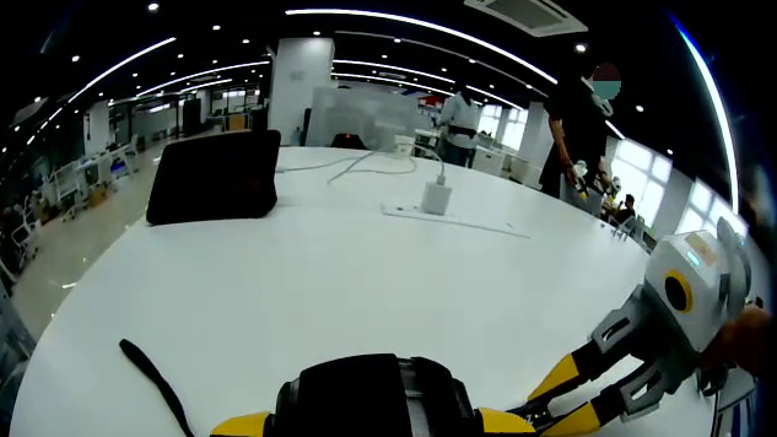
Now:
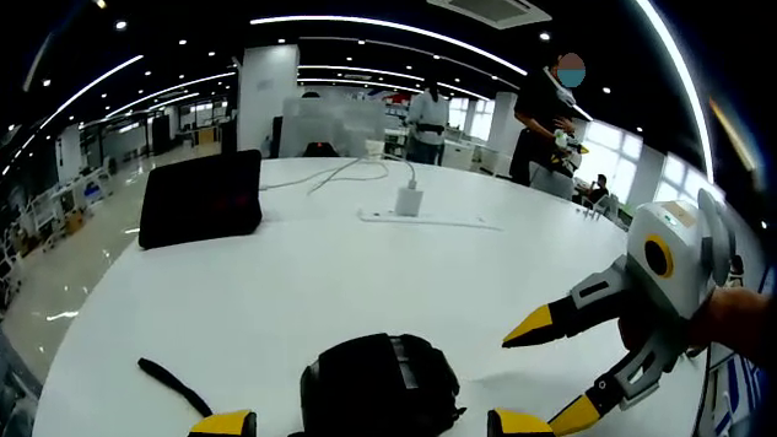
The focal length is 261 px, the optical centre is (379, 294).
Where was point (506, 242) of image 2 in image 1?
[535, 252]
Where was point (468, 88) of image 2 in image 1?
[502, 96]
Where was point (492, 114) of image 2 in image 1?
[525, 124]
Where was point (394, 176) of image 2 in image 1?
[422, 171]
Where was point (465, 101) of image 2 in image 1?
[499, 108]
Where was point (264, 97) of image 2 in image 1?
[297, 88]
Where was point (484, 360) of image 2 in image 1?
[505, 383]
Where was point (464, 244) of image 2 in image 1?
[492, 250]
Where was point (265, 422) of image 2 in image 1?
hidden
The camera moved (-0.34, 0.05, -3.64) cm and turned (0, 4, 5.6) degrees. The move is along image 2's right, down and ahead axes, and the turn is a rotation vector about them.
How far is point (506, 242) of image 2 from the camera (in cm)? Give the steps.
Match in image 1: (535, 252)
Lens distortion: too large to triangulate
Estimated depth ≈ 46.8 cm
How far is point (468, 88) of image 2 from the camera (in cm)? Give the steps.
Match in image 1: (502, 96)
Lens distortion: too large to triangulate
Estimated depth ≈ 464.2 cm
